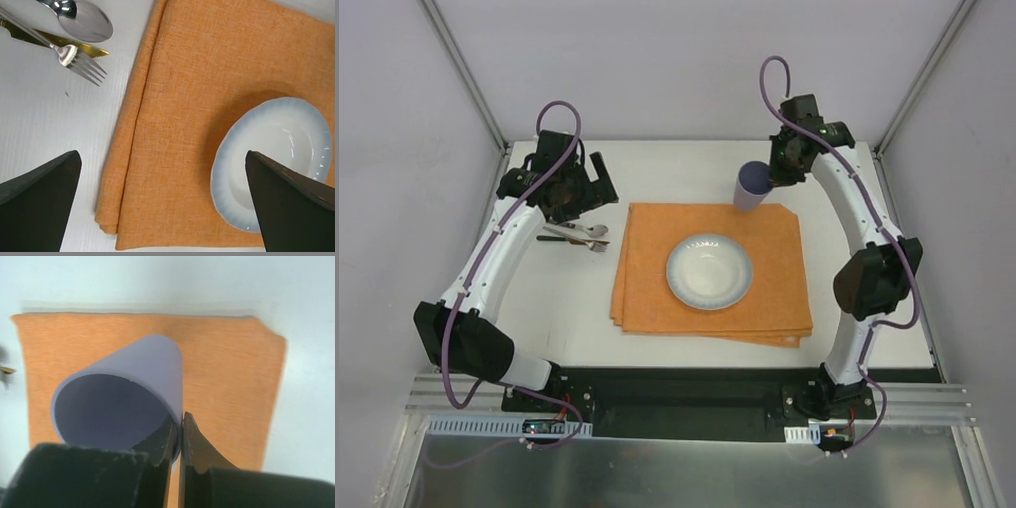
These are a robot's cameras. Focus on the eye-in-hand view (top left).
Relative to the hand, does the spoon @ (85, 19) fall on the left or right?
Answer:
Left, that's it.
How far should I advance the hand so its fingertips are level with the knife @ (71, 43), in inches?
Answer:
About 7.5 in along the axis.
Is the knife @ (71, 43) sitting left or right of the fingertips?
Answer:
From what I can see, left.
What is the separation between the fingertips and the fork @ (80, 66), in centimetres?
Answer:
Close to 21.9 cm.
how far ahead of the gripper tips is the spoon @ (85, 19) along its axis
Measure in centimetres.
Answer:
Looks like 19.6 cm.
